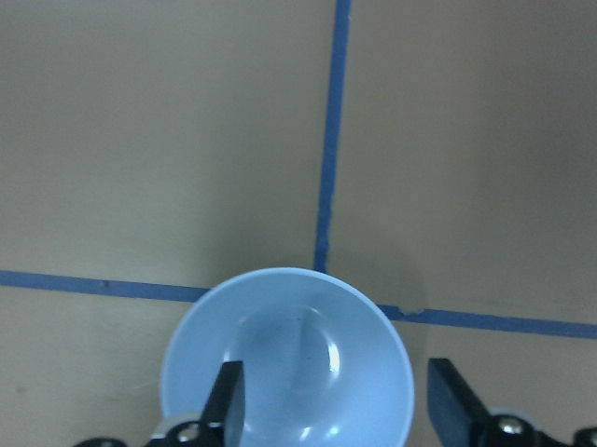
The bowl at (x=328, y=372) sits 12.0 cm from the gripper's fingertips.
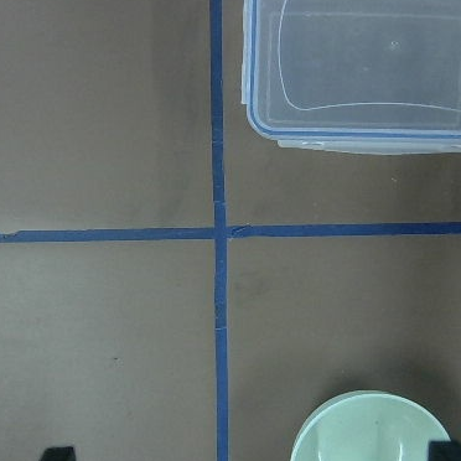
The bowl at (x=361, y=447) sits 38.4 cm from the gripper's fingertips.
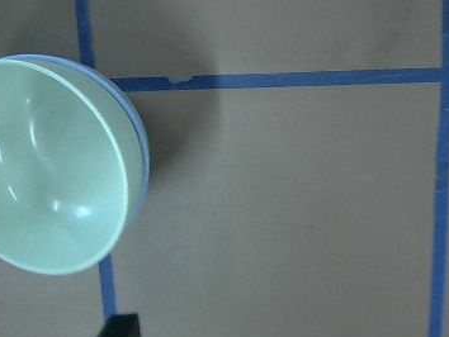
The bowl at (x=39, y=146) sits 30.9 cm from the gripper's fingertips.
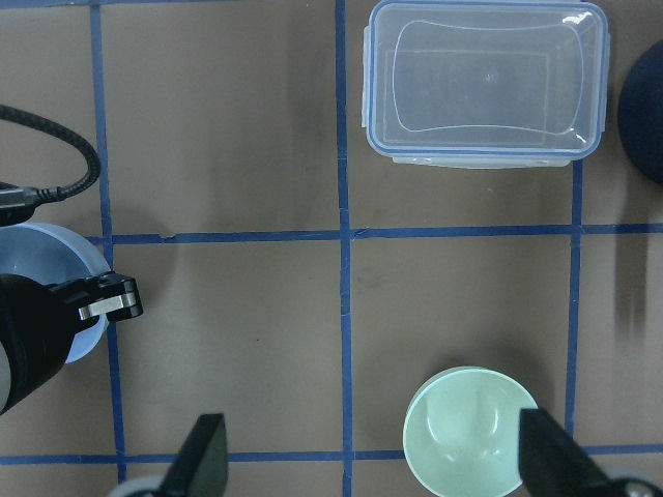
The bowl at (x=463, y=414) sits 38.3 cm from the gripper's fingertips.
